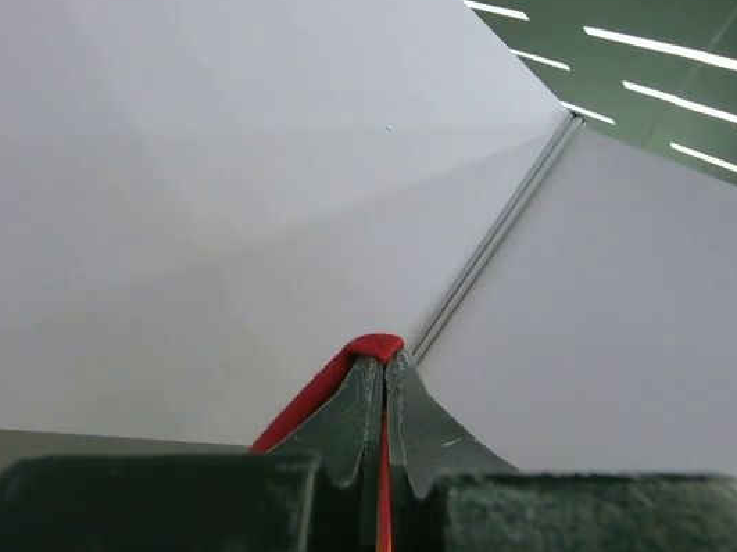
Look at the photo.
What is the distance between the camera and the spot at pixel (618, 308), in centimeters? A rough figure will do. ~104 centimeters
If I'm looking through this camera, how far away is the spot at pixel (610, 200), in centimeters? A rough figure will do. ~111 centimeters
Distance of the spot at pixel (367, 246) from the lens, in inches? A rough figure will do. ~41 inches
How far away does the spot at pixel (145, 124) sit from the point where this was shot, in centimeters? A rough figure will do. ~73 centimeters
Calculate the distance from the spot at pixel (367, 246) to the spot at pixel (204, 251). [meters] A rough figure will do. ~0.31 meters
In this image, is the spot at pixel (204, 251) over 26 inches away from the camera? Yes
